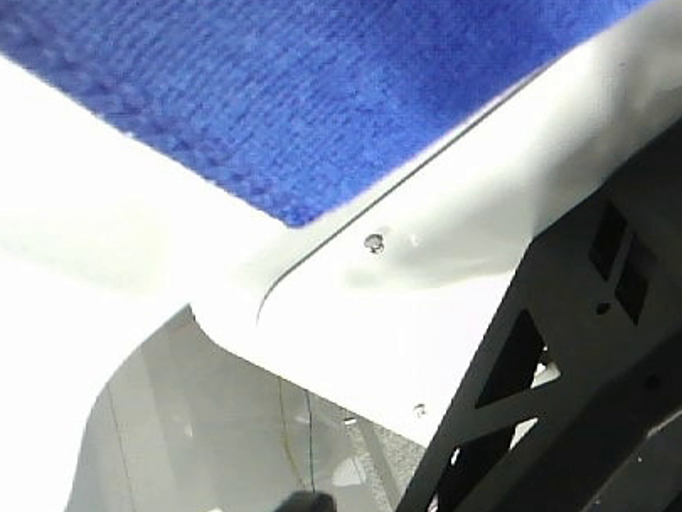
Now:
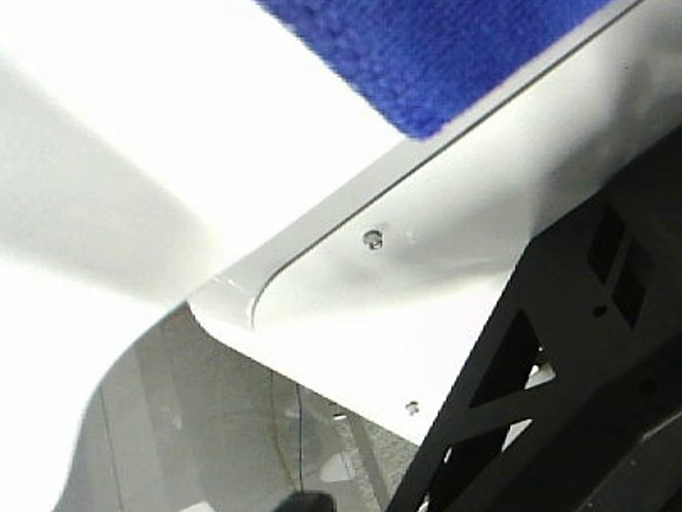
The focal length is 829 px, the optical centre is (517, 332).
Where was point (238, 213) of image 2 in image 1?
[229, 220]
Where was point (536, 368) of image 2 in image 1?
[541, 366]
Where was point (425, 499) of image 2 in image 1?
[433, 500]
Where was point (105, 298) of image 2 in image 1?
[100, 309]
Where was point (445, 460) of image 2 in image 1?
[452, 461]
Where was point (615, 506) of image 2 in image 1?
[623, 502]
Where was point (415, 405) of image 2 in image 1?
[422, 407]
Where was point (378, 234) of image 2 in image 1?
[379, 238]
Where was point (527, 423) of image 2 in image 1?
[533, 422]
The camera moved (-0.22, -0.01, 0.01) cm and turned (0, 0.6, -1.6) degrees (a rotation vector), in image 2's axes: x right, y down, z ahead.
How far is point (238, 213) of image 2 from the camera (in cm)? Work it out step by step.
Same point in image 1: (229, 220)
Lens distortion: small
Corrected for the turn = (229, 220) rotated by (0, -0.6, 1.6) degrees = (222, 211)
Shift in x = 222 - 238 = -16 px
Pixels from centre = 222 - 517 = -295 px
Depth = (focal length · move right - pixels from centre · move ahead) / shift = (829 · (-0.22) - (-295) · 0.01) / (-16) = (-182.38 - (-2.95)) / (-16) = -179.43 / (-16) = 11.2 cm
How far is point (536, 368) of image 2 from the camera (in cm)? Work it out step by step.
Same point in image 1: (541, 366)
Lens distortion: small
Corrected for the turn = (541, 366) rotated by (0, -0.6, 1.6) degrees = (531, 367)
Shift in x = 531 - 536 = -5 px, too small to triangulate
Estimated depth ≈ 38.4 cm
